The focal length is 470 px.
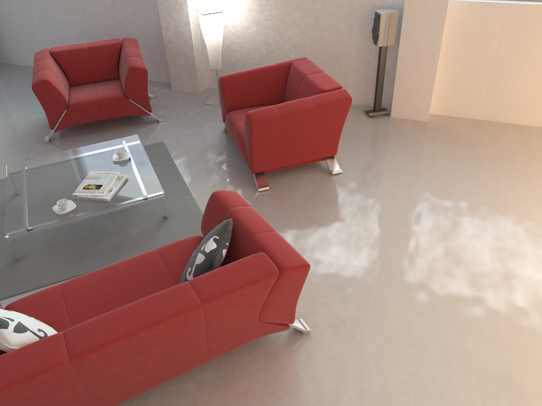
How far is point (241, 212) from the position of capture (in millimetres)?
2769

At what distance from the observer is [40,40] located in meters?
6.68

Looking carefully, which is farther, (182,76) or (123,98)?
(182,76)

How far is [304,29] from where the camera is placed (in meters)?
5.22

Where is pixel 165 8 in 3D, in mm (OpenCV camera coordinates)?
(-1224, -2266, 5467)

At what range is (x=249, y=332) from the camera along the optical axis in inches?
101

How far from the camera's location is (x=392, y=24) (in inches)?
184

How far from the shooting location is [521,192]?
157 inches

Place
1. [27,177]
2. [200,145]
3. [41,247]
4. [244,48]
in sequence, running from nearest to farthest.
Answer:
1. [41,247]
2. [27,177]
3. [200,145]
4. [244,48]

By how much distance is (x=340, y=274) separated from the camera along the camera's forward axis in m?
3.30

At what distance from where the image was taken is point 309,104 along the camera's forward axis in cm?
395

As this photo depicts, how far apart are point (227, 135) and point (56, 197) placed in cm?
193

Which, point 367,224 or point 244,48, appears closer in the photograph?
point 367,224

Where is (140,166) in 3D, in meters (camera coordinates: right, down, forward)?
(-1.12, -0.32, 4.02)

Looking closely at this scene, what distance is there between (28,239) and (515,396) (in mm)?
3535

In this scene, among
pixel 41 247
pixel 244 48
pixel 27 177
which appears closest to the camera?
pixel 41 247

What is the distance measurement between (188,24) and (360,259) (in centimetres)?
362

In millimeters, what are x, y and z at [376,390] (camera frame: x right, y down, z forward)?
(579, 1030, 2576)

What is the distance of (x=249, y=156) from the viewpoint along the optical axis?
4.09m

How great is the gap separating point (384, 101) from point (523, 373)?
3463 mm

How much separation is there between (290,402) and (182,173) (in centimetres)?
254

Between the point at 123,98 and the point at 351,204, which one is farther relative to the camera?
the point at 123,98

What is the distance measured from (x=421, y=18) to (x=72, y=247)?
3.78m
